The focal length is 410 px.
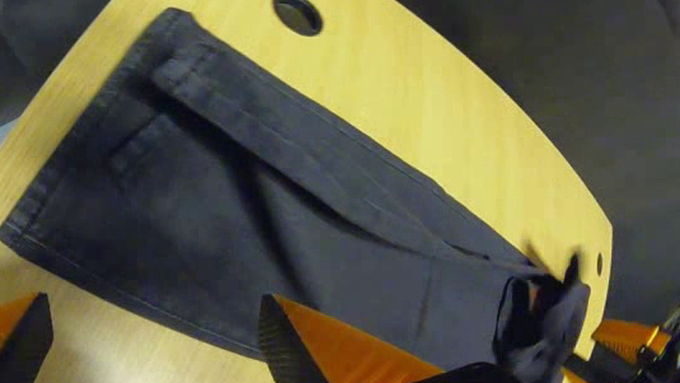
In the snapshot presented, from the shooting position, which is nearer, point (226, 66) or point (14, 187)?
point (14, 187)

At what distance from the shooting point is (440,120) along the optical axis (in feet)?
1.357

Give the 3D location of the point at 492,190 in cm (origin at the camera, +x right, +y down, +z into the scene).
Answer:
(17.9, 0.5, 44.6)

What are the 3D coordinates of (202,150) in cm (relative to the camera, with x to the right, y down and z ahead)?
(-8.6, -2.9, 24.3)

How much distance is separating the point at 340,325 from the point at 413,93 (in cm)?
31.5

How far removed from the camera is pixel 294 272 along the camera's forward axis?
0.264 m

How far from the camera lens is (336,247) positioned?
28.9cm

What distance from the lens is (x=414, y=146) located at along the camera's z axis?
372 millimetres

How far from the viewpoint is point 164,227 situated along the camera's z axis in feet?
0.711

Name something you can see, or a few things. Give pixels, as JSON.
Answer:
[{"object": "wooden table", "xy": [411, 76]}]

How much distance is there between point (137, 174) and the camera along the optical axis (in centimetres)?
21.3

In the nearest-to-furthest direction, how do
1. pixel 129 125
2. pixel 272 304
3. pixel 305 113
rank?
pixel 272 304
pixel 129 125
pixel 305 113

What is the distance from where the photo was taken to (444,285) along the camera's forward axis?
1.168 ft

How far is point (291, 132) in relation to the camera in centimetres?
28.8

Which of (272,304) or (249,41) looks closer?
(272,304)

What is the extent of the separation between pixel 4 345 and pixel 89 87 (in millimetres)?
190

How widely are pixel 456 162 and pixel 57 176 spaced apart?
14.12 inches

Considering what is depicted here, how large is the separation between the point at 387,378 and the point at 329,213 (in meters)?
0.196
